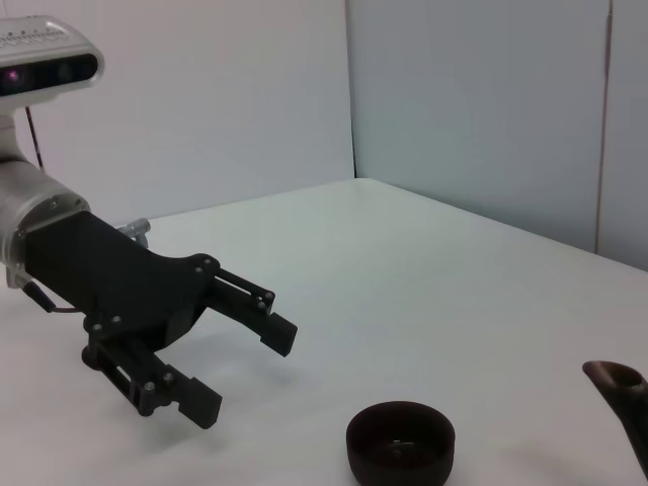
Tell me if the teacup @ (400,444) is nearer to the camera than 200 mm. No
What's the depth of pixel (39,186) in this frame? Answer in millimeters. Depth: 329 mm.
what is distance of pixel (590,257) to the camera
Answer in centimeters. Close to 54.8 cm.
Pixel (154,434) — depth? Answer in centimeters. 35.2 cm.
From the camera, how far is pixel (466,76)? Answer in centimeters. Looks like 65.9 cm.
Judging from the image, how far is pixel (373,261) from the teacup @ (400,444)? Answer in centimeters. Around 27.6 cm.
